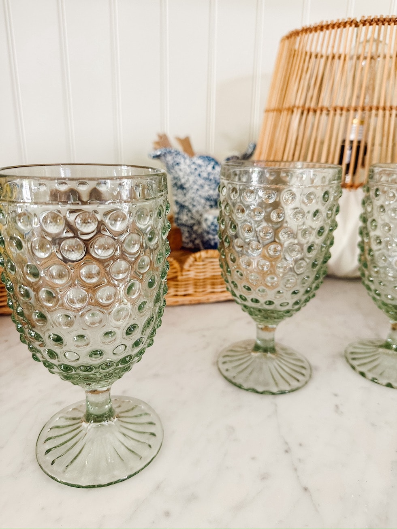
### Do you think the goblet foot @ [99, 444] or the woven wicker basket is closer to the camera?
the goblet foot

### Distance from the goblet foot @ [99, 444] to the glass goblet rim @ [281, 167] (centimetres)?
21.9 centimeters

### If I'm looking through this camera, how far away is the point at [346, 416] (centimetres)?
37.0 centimeters

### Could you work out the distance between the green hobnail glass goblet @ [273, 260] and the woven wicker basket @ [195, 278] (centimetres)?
14.7 centimeters

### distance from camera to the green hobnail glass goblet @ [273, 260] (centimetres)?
37.7 centimeters

